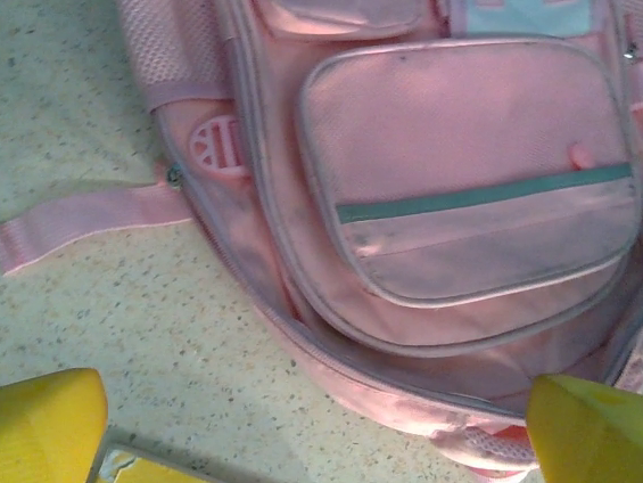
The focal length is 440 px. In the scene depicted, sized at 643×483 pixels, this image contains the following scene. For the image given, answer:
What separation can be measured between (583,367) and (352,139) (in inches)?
7.60

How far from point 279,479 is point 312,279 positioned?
0.120 m

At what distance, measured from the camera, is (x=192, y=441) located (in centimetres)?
24.1

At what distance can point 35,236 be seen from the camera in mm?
228

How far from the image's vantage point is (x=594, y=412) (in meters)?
0.074

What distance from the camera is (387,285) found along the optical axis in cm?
22.0

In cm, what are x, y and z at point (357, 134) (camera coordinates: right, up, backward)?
(1.9, 5.6, -23.1)

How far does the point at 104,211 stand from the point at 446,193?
0.188 m

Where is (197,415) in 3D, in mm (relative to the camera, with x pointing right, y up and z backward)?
(-69, -96, -244)

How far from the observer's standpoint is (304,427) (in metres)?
0.260

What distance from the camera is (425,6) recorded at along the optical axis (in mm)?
261

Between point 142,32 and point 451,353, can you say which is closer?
point 142,32

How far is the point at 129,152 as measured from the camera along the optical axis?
0.250 metres

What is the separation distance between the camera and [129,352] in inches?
9.34

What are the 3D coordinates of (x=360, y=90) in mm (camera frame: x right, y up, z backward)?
(20, 80, -234)

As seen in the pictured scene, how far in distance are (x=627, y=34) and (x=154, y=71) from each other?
0.324 meters

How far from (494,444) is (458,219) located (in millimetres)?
118

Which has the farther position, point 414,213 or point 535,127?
point 535,127

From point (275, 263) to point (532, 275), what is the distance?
0.136 metres

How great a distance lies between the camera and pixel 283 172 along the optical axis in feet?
0.726

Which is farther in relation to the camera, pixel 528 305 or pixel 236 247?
pixel 528 305
